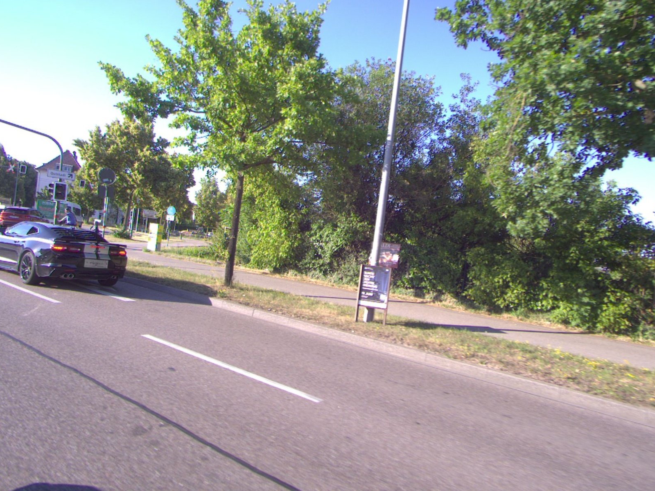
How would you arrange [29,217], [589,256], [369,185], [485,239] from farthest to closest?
[29,217]
[369,185]
[485,239]
[589,256]

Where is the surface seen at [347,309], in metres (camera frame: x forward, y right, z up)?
(10.46, 0.52, -1.59)

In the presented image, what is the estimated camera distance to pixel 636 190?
10.5 m

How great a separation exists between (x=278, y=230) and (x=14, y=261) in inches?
354

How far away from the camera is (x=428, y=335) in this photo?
8.31 metres

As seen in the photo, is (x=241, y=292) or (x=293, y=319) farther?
(x=241, y=292)

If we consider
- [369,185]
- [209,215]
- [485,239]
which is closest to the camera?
[485,239]

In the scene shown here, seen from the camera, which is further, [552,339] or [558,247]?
[558,247]

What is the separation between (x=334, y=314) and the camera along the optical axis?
31.7 feet

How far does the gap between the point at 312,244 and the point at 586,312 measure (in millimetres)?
9617

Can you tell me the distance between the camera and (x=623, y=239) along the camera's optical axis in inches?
420

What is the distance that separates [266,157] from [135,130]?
24931mm

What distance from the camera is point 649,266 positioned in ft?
32.6

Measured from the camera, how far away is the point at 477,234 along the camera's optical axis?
12873 mm

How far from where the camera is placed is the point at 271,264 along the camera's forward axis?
1713 cm

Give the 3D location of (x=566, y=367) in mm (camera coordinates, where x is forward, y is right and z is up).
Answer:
(6687, 4100, -2014)

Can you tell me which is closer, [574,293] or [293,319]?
[293,319]

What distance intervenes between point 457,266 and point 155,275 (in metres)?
9.46

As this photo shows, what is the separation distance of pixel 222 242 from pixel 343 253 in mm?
9072

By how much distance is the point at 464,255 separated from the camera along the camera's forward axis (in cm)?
1316

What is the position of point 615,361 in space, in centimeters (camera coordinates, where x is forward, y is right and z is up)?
(742, 551, -215)

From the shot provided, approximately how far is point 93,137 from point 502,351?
33.3 m

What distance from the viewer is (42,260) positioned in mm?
8775
